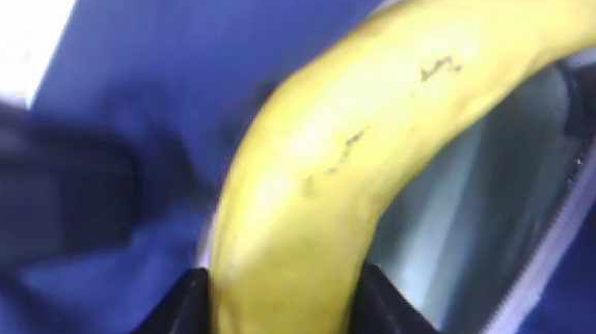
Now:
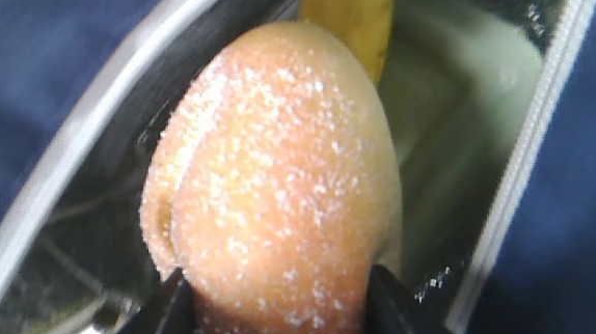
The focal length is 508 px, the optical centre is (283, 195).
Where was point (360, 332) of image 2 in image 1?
on the gripper
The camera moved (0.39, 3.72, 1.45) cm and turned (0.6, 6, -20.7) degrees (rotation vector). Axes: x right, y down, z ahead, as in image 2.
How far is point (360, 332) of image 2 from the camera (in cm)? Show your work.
In image 1: it moves with the camera, so can't triangulate
Depth ≈ 10.6 cm
